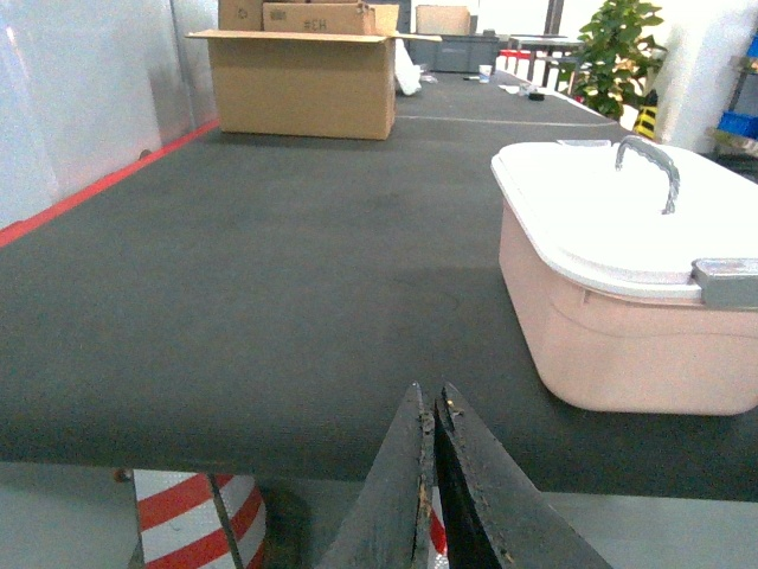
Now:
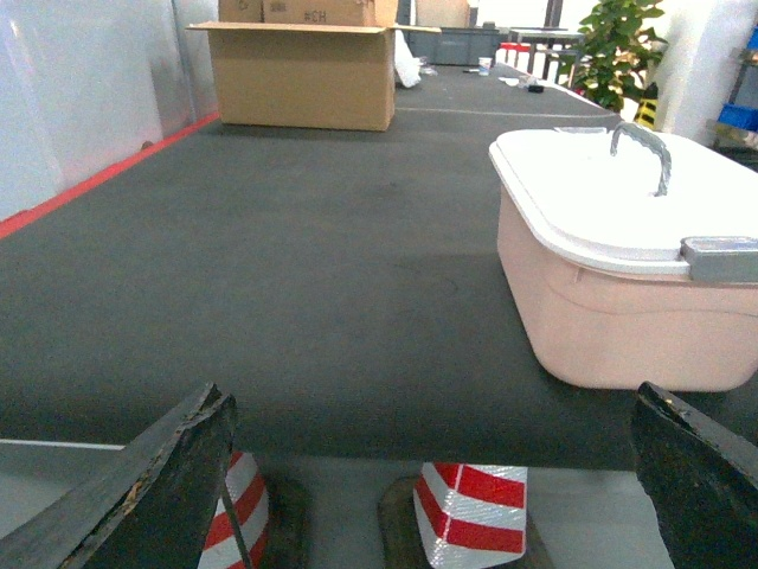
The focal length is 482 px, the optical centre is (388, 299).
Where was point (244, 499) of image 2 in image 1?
[241, 515]
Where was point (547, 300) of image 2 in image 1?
[552, 321]
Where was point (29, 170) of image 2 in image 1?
[24, 180]
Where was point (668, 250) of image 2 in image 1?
[678, 273]
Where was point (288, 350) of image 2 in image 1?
[285, 369]
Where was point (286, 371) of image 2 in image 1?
[282, 392]
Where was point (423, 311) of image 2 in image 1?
[423, 328]
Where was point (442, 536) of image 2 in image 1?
[442, 552]
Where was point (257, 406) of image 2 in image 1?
[253, 428]
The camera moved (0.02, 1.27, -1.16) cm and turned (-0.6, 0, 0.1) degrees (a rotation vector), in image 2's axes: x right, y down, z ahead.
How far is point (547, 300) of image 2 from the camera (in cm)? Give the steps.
Match in image 1: (552, 321)
Lens distortion: small
With the camera's turn undone = (552, 321) rotated by (0.6, 0, -0.1) degrees = (552, 316)
Shift in y = 316 - 300 = 16 px
Pixels from centre = 316 - 299 = 17 px
Depth = (focal length × move down - pixels from centre × move ahead) / shift = (482 × 1.27 - 17 × (-1.16)) / 16 = (612.14 - (-19.72)) / 16 = 631.86 / 16 = 39.5 cm
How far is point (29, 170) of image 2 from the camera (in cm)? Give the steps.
Match in image 1: (24, 180)
Lens distortion: small
With the camera's turn undone = (24, 180) rotated by (0.6, 0, -0.1) degrees = (23, 175)
Shift in x = 23 - 29 = -6 px, too small to triangulate
Estimated depth ≈ 78.9 cm
